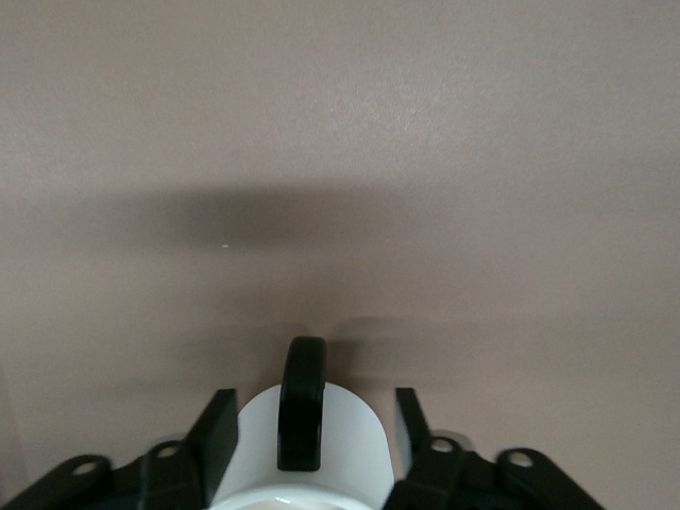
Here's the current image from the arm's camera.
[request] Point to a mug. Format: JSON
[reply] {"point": [308, 457]}
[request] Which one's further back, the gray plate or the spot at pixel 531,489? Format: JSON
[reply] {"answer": null}
